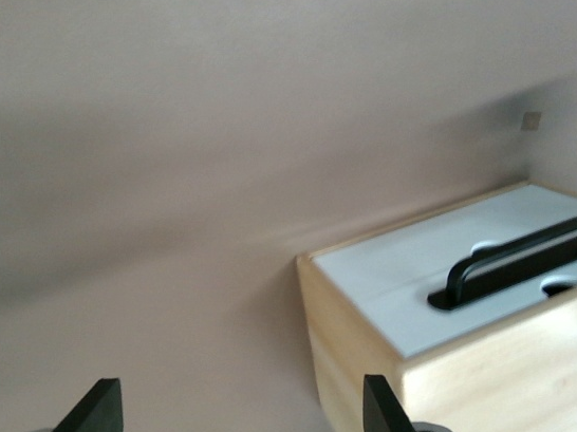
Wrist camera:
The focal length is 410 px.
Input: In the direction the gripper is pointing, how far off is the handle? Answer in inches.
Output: Around 8 inches to go.
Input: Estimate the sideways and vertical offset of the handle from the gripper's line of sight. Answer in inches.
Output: It needs 8 inches right and 1 inch up.
